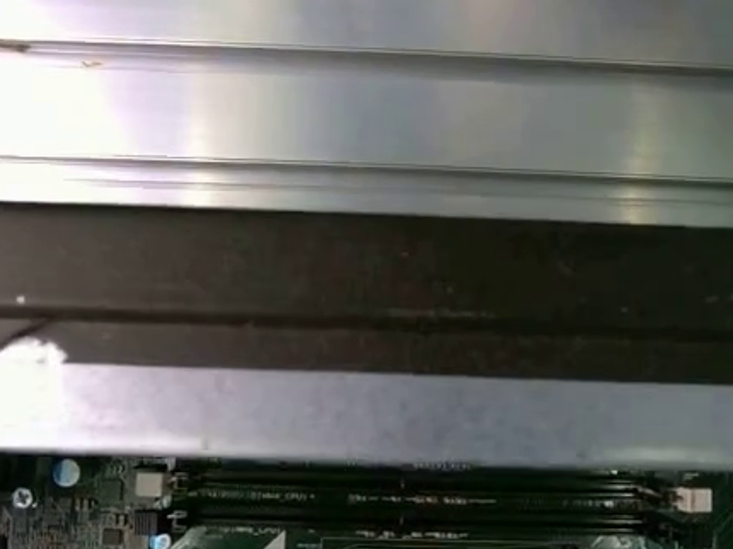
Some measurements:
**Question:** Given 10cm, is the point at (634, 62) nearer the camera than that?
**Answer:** No.

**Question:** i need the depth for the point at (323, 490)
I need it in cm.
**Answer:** 18.9cm.

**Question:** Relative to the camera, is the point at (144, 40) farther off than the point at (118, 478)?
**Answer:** Yes.

